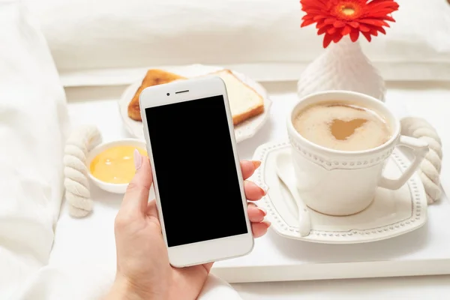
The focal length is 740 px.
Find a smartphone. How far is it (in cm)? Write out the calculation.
Location: (196, 170)
Endpoints: (180, 80), (213, 260)
Size in the image = sqrt((213 - 180)**2 + (260 - 80)**2) = 183 px
True size ~ 15.0 cm
Distance from the camera = focal length * true size / size in the image = 740 * 15.0 / 183 = 60.7 cm
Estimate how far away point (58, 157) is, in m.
0.713
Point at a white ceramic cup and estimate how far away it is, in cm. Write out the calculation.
Location: (347, 167)
Endpoints: (296, 175), (425, 142)
Size in the image = sqrt((425 - 296)**2 + (175 - 142)**2) = 133 px
True size ~ 11.4 cm
Distance from the camera = focal length * true size / size in the image = 740 * 11.4 / 133 = 63.4 cm
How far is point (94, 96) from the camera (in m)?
0.853
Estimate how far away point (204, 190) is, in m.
0.608
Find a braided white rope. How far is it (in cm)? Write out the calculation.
Location: (79, 169)
Endpoints: (76, 217), (82, 126)
Size in the image = sqrt((82 - 76)**2 + (217 - 126)**2) = 91 px
True size ~ 8.4 cm
Distance from the camera = focal length * true size / size in the image = 740 * 8.4 / 91 = 68.3 cm
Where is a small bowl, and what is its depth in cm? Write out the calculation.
Location: (101, 149)
Endpoints: (99, 187), (124, 139)
Size in the image = sqrt((124 - 99)**2 + (187 - 139)**2) = 54 px
True size ~ 5.0 cm
Distance from the camera = focal length * true size / size in the image = 740 * 5.0 / 54 = 68.5 cm
